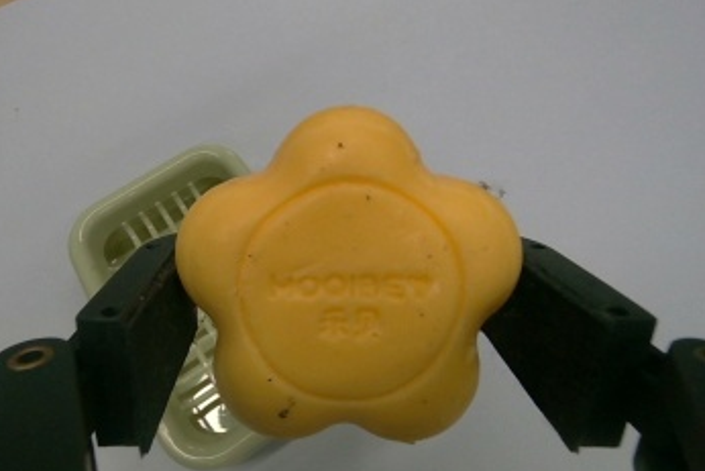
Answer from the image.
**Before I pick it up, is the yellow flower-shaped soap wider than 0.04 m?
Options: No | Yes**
Yes

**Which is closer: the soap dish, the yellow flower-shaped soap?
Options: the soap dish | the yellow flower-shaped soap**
the yellow flower-shaped soap

